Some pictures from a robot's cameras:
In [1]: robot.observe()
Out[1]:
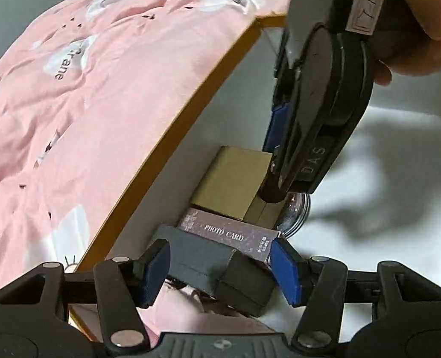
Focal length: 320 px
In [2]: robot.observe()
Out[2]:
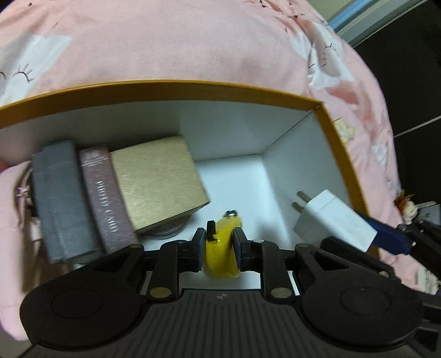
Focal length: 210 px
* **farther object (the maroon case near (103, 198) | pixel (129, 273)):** maroon case near (103, 198)
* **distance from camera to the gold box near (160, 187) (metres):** 0.143
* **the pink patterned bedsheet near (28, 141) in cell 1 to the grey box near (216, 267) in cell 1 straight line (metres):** 0.525
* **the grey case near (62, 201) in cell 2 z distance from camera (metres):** 0.094
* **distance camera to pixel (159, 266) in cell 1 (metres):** 0.123
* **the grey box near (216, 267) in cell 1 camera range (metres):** 0.205
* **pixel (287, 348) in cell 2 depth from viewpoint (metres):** 0.038
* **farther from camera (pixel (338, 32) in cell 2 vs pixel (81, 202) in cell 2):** pixel (338, 32) in cell 2
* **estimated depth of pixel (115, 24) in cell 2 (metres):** 0.157
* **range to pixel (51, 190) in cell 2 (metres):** 0.092
